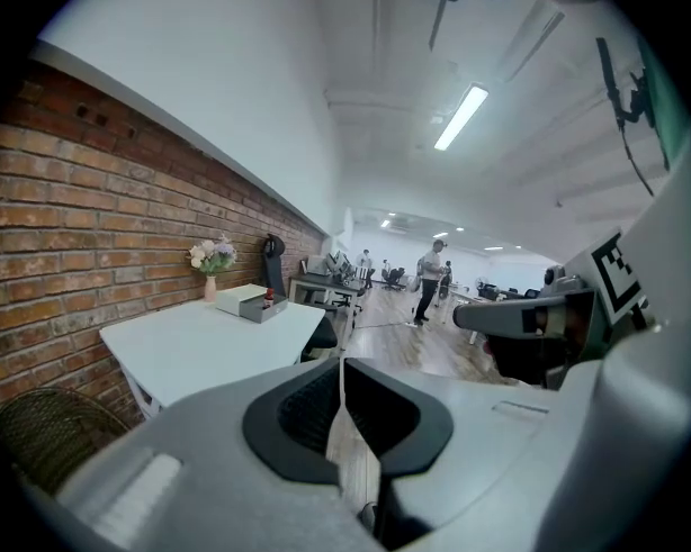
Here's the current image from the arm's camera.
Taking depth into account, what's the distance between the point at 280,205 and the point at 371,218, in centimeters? 395.7
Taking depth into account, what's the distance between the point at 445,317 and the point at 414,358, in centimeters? 231.7
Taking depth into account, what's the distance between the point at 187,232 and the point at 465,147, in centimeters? 345.7
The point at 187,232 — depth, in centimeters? 55.9
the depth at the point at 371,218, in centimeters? 490.7
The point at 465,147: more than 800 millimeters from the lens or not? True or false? True
